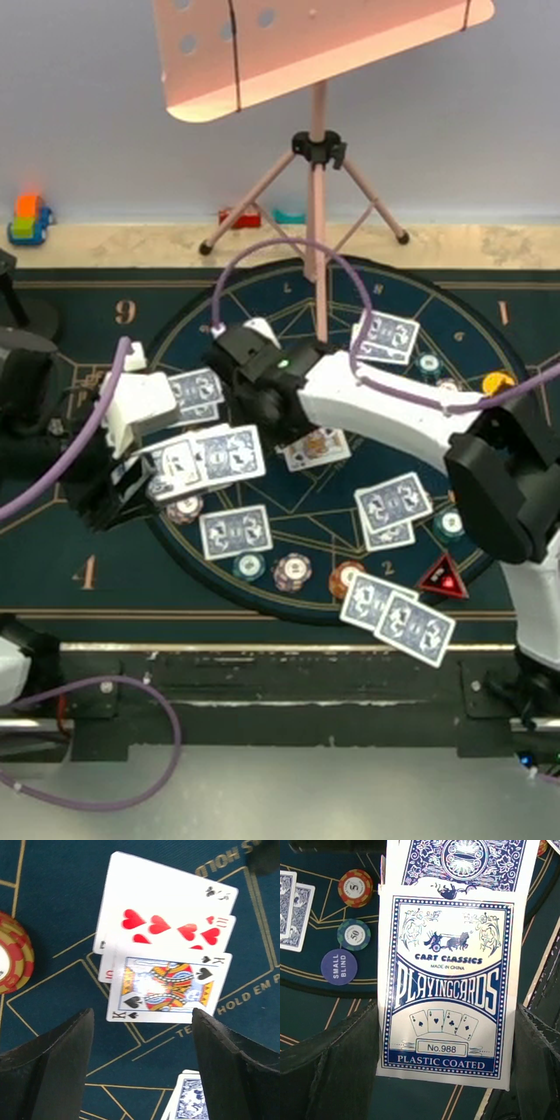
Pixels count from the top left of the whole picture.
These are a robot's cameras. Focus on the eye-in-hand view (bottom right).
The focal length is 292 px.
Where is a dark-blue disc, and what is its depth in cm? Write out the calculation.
Pixel: (339, 966)
Endpoints: (339, 948), (339, 985)
Size in pixels = 985 - 948 = 37 px
Actual size: about 4.7 cm
Distance from the camera = focal length * actual size / size in pixels = 292 * 4.7 / 37 = 37.1 cm
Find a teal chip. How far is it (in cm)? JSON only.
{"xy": [354, 934], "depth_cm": 37.2}
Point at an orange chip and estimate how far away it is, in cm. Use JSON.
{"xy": [356, 887], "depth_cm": 36.0}
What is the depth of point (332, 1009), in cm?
38.3
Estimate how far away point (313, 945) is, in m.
0.379
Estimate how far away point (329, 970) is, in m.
0.376
